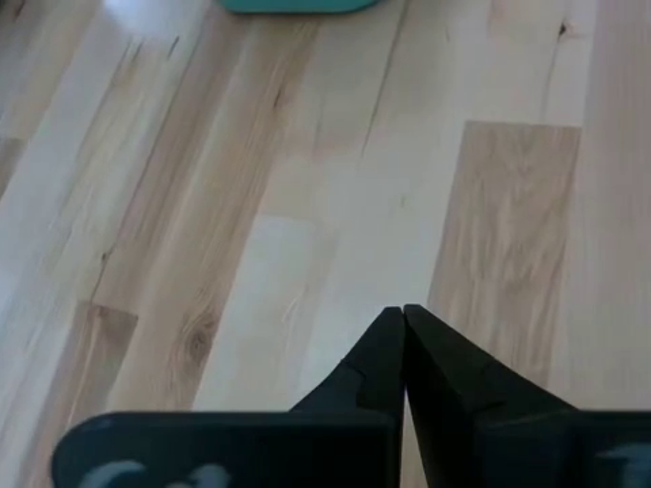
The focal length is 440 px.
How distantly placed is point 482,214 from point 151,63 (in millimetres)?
220

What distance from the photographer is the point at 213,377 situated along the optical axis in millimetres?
189

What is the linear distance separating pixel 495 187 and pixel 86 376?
203mm

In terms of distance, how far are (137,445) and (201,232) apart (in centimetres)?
18.7

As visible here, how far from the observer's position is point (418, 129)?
0.194 metres

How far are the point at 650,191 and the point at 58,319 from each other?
272mm

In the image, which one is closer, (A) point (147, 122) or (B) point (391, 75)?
(B) point (391, 75)

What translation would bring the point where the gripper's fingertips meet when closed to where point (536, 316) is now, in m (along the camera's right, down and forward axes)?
(0.057, 0.006, 0.044)

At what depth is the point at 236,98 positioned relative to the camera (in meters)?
0.239

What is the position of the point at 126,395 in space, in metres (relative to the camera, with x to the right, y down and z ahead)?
(-0.088, 0.068, 0.201)

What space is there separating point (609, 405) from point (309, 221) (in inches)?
5.25

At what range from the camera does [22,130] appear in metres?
0.295

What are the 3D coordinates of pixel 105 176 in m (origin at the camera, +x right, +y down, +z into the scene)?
(-0.122, -0.037, 0.254)

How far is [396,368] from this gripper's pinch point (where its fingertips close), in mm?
38

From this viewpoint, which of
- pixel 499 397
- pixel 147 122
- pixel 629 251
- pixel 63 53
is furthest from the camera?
pixel 63 53

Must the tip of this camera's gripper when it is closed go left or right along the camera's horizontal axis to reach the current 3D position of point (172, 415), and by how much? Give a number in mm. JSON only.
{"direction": "left", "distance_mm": 31}

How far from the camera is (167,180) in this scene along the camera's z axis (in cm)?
23.7

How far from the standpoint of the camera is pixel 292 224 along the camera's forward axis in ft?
0.658

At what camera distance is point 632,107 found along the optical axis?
0.164m

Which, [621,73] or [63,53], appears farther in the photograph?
[63,53]

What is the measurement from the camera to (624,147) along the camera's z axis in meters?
0.160

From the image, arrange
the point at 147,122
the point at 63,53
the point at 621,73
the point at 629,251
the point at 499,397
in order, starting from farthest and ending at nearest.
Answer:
the point at 63,53 > the point at 147,122 > the point at 621,73 > the point at 629,251 > the point at 499,397

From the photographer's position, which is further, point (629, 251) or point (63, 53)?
point (63, 53)

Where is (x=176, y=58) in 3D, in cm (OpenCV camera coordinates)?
(-8.7, -10.9, 26.7)

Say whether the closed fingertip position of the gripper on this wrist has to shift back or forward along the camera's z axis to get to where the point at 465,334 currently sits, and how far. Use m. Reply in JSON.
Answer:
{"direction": "forward", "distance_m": 0.050}

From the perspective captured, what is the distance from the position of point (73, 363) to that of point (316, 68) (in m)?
0.188

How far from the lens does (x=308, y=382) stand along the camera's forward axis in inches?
6.83
